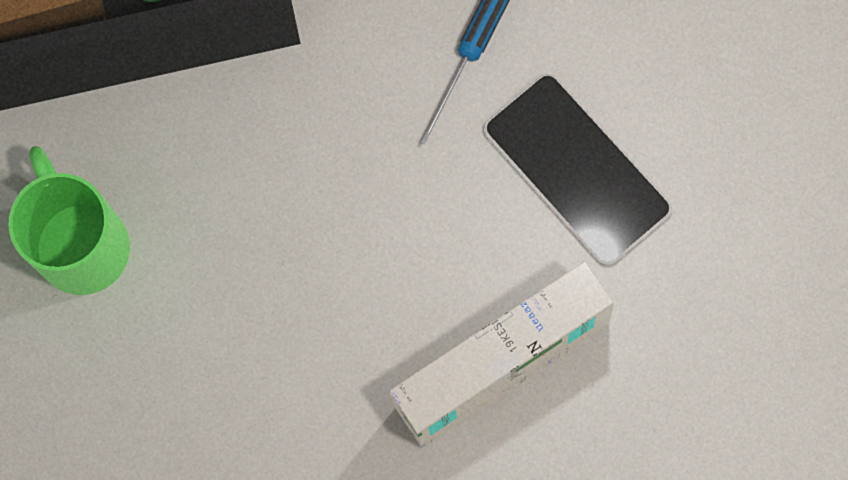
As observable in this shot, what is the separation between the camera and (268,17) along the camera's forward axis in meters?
1.708

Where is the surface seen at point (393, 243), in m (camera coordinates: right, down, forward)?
(-0.024, 0.003, 1.750)

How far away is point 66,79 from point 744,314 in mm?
562

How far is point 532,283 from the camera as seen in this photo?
68.43 inches

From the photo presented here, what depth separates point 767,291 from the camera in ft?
5.673

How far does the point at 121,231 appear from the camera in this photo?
1.722 metres

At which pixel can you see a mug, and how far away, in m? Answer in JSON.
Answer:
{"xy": [68, 230], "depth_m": 1.758}

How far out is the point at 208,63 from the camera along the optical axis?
1.784m

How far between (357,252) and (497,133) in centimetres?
14.6

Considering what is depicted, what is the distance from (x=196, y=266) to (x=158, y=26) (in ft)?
0.655

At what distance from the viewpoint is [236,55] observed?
1.780 m

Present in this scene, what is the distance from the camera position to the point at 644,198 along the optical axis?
174.1cm

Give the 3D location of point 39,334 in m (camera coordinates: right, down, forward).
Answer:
(-0.303, 0.074, 1.746)

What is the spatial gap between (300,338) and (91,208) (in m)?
0.198

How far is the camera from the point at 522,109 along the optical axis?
5.774 feet
